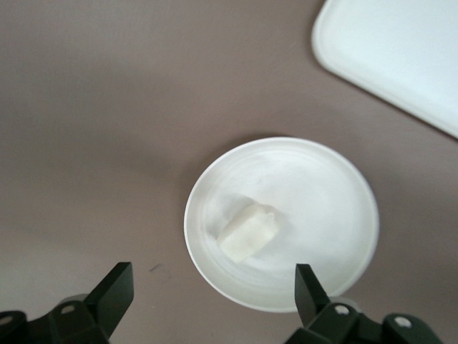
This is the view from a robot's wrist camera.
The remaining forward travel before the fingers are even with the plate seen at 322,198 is 12.7 centimetres.
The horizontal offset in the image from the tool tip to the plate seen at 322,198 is 10.5 centimetres to the right.
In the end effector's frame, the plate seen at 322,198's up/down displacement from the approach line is 2.6 centimetres up.
